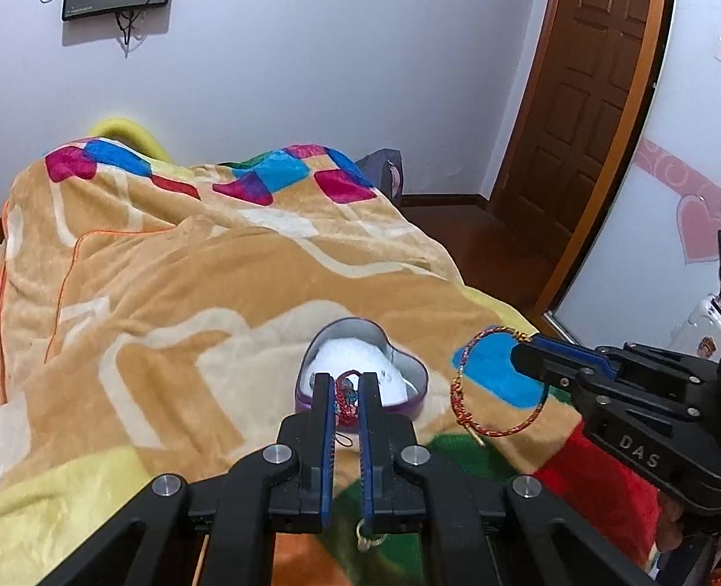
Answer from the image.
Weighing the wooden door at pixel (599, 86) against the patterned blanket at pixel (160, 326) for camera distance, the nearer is the patterned blanket.
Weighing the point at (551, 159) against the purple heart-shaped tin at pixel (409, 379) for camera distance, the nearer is the purple heart-shaped tin at pixel (409, 379).
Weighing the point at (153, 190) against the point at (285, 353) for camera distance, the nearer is the point at (285, 353).
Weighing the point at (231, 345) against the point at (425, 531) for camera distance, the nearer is the point at (425, 531).
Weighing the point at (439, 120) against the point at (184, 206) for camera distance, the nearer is the point at (184, 206).
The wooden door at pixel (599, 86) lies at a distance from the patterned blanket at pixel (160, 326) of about 2.035 metres.
